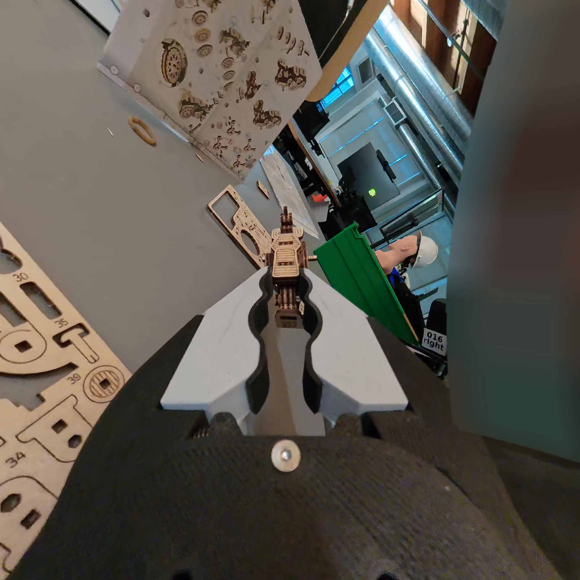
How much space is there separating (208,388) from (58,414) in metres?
0.057

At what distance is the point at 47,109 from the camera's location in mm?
132

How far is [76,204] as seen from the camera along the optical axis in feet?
0.399

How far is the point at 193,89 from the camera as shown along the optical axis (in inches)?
8.52

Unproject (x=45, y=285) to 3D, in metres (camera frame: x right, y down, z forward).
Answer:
(-0.093, -0.002, 0.093)

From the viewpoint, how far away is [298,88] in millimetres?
290

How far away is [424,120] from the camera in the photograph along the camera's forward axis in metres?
4.876

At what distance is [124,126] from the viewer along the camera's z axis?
0.179 meters

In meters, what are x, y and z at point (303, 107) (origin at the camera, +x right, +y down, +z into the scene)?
(0.170, -2.371, 3.154)

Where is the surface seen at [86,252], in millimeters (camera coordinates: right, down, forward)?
(-97, -18, 116)

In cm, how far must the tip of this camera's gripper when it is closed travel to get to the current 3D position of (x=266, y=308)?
5.5

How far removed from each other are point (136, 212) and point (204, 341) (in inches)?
4.66

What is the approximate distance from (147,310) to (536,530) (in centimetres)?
25.7

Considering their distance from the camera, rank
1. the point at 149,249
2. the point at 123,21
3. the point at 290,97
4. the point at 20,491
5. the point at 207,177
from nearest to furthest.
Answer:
1. the point at 20,491
2. the point at 149,249
3. the point at 123,21
4. the point at 207,177
5. the point at 290,97

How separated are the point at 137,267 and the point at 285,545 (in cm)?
13.9

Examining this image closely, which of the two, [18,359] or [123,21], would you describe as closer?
[18,359]

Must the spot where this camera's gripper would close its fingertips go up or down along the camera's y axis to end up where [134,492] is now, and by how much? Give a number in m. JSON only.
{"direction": "down", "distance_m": 0.052}

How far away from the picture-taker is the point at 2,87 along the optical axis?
0.116 metres

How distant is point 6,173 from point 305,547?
16.3cm

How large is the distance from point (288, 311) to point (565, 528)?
19.7 centimetres

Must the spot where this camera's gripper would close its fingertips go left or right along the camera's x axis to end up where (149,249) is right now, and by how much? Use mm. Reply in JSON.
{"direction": "left", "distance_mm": 86}

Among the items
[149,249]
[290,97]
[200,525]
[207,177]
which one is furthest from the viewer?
[290,97]

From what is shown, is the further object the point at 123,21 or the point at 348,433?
the point at 123,21

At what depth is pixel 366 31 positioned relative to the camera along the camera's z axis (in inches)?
12.97

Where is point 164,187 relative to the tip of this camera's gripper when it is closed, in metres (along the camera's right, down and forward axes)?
(-0.097, -0.065, 0.036)

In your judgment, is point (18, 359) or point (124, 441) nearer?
point (124, 441)

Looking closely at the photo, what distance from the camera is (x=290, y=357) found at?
0.237 meters
